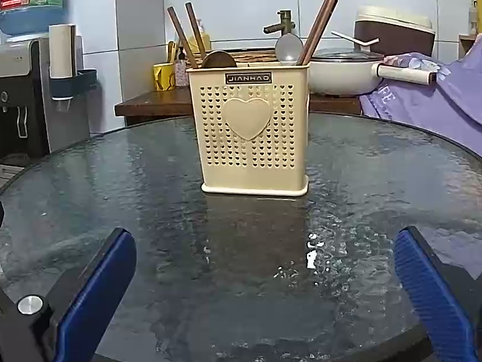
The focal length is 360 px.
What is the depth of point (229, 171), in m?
0.441
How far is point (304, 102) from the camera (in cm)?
40.2
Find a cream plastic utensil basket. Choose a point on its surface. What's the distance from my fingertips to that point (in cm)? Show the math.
Where the fingertips would meet: at (266, 229), depth ≈ 12.9 cm
Cream plastic utensil basket: at (252, 113), depth ≈ 41.1 cm
Ahead = object depth − fingertip depth = 41.1 − 12.9 = 28.2 cm
Right of the fingertips ≈ -1.3 cm
Down from the fingertips ≈ -5.6 cm
Total distance = √(ahead² + right² + down²) = √(28.2² + (-1.3)² + (-5.6)²) = 28.8 cm
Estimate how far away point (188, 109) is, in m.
1.102
